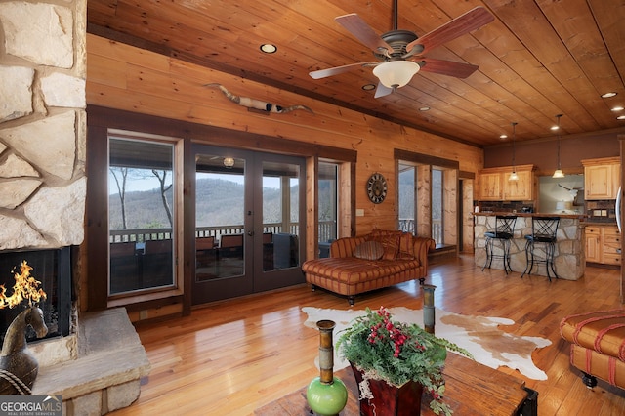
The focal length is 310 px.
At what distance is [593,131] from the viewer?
290 inches

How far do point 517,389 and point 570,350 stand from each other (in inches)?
68.8

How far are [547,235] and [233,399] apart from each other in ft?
20.5

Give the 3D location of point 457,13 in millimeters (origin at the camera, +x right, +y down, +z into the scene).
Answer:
(1373, -1845, 2922)

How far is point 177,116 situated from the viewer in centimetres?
373

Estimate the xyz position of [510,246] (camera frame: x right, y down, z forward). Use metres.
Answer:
(4.08, 0.80, 6.36)

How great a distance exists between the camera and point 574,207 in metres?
8.04

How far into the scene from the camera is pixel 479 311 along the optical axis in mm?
3947

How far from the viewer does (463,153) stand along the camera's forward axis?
835cm

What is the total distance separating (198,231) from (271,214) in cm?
113

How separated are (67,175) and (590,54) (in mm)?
5432

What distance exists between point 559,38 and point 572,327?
297 cm

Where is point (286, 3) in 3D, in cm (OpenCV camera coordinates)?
(-24, -186, 281)

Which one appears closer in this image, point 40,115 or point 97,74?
point 40,115

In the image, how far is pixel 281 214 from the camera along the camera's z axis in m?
4.93

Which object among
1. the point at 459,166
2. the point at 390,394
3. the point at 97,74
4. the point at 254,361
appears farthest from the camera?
the point at 459,166

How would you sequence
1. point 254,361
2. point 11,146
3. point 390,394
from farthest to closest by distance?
point 254,361 > point 11,146 > point 390,394

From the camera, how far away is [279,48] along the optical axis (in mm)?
3646

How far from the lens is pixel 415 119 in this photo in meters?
6.57

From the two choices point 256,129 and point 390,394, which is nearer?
point 390,394

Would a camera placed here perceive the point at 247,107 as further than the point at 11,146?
Yes

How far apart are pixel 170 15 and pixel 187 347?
10.6 feet

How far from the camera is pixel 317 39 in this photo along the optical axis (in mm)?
3420
